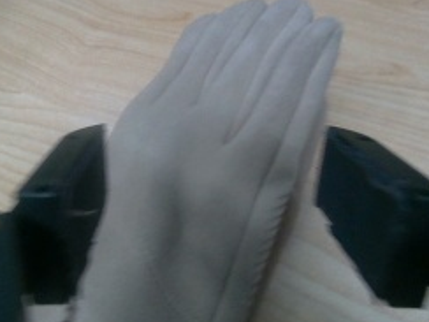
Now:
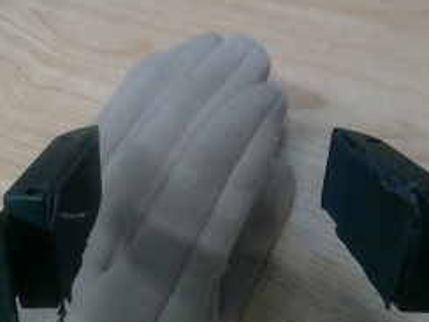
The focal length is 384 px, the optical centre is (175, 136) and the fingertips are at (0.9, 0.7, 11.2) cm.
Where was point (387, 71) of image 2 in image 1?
[377, 32]
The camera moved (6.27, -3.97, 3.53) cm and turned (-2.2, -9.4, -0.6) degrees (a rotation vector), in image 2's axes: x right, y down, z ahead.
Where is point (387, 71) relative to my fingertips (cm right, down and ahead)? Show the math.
Match in image 1: (377, 32)
Lens distortion: small
With the camera's turn undone = (377, 32) rotated by (2.2, 9.4, 0.6) degrees = (470, 6)
Shift in x = 470 - 387 = 83 px
Pixels from centre = 470 - 175 = 295 px
Depth = (focal length * move right - pixels from centre * move ahead) / shift = (384 * 6.27 - 295 * 3.53) / 83 = (2407.68 - 1041.35) / 83 = 1366.33 / 83 = 16.5 cm
Right of the camera = (x - centre x) * depth / focal length = (387 - 175) * 16.5 / 384 = 9.1 cm
Down from the camera = (y - centre y) * depth / focal length = (71 - 136) * 16.5 / 384 = -2.8 cm
Offset = (right, down, depth) - fingertips = (9.1, -2.8, 16.5) - (0.9, 0.7, 11.2) = (8.2, -3.5, 5.3) cm
If I closed now, would that point be between the fingertips? no
